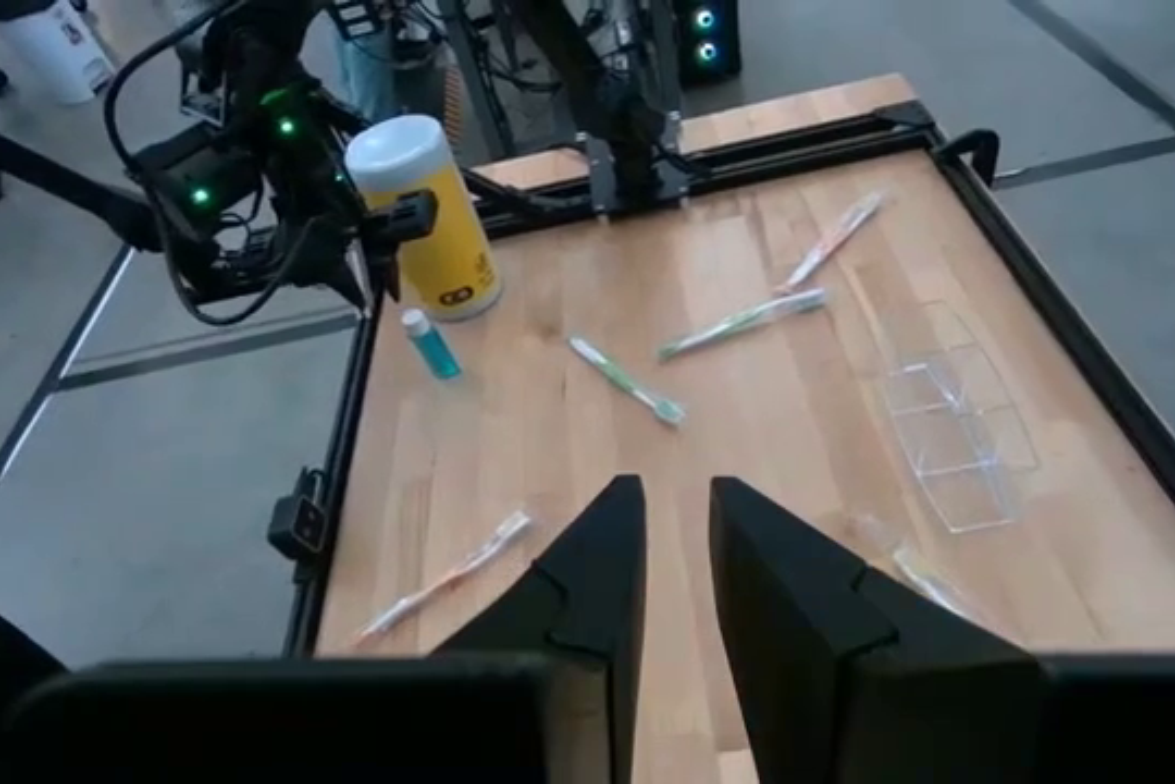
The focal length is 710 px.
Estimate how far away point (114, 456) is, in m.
2.052
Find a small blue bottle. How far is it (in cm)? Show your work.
Pixel: (425, 336)
Edge pixels: (407, 309), (451, 376)
Size in pixels = √((451 - 407)² + (376 - 309)²) = 80 px
Physical size ≈ 9.1 cm
Distance from the camera = focal length × physical size / size in pixels = 710 × 9.1 / 80 = 80.8 cm
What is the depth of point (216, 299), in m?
0.959
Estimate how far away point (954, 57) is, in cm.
259.3
